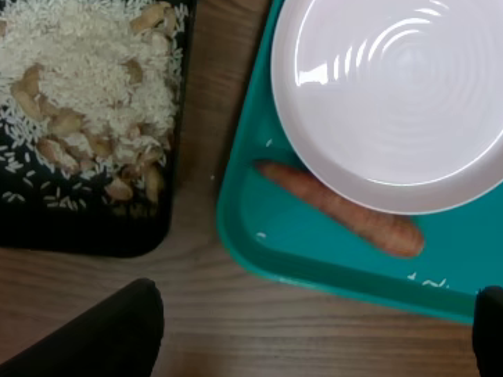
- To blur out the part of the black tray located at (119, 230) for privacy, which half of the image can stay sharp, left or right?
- Right.
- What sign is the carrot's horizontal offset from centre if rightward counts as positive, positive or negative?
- Positive.
